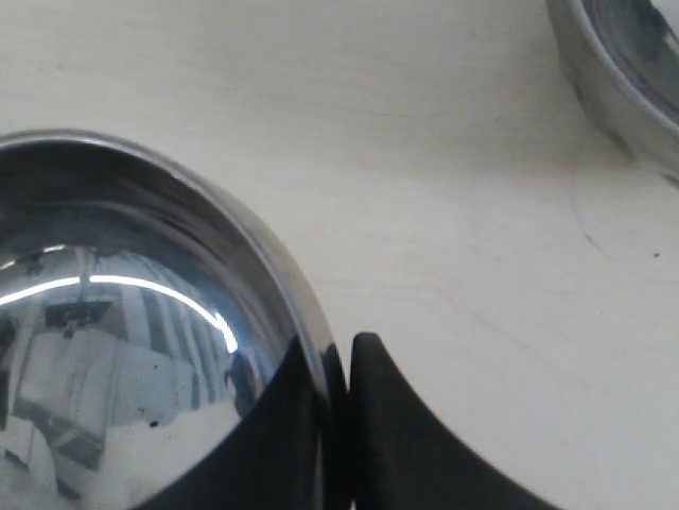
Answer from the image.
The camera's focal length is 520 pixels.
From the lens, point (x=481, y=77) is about 19.1 centimeters away.
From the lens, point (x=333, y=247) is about 18.8 centimeters away.
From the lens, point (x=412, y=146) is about 19.0 centimeters away.
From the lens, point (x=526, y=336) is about 17.2 centimeters away.
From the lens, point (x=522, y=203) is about 18.0 centimeters away.
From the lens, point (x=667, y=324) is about 16.6 centimeters away.
